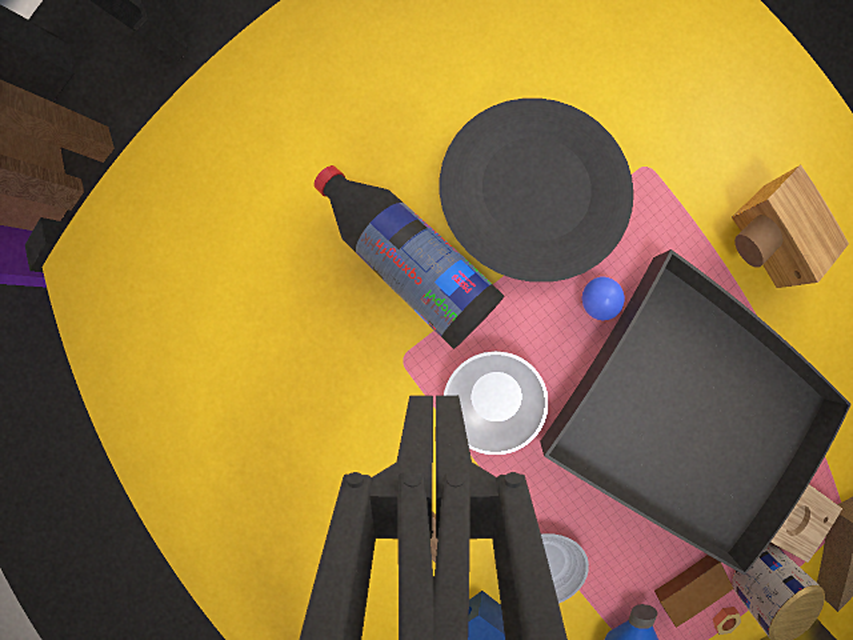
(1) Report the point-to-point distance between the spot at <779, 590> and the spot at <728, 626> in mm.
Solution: 130
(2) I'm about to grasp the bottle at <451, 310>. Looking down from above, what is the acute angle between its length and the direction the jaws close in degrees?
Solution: 44
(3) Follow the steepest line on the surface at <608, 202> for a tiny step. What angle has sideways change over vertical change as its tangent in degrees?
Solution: 76
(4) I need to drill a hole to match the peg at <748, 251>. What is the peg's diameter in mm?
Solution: 37
